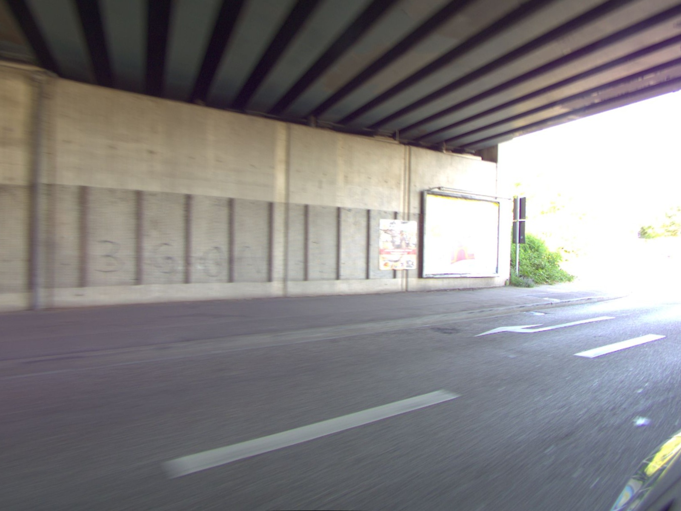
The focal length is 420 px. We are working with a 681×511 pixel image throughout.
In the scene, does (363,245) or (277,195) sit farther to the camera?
(363,245)

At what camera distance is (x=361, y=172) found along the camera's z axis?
1242cm

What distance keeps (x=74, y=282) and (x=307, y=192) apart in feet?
19.3

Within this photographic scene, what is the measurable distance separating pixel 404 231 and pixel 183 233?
677 cm

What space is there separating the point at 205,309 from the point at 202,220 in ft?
7.54

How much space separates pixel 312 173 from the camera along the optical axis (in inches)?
451

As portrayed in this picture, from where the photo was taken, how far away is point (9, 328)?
21.0ft

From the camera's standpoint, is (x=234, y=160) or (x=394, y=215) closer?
(x=234, y=160)

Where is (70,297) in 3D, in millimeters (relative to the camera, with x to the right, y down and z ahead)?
(-5510, 823, 8350)

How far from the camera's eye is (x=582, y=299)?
13.4 m

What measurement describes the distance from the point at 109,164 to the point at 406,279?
8891mm

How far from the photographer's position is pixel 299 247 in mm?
11273

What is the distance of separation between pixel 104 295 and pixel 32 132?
339cm

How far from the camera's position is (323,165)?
1169 cm

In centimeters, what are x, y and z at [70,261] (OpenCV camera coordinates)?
(-551, 12, 834)

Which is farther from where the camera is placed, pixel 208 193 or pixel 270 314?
pixel 208 193

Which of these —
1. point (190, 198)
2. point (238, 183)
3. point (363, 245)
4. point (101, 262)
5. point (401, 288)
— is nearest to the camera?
point (101, 262)

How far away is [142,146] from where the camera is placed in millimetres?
9055

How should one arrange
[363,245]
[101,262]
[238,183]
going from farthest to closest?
1. [363,245]
2. [238,183]
3. [101,262]

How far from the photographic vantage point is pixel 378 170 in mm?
12753

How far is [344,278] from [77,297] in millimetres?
6636

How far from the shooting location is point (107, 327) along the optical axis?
22.1ft

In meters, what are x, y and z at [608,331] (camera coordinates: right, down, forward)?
(5.01, 1.37, 8.24)
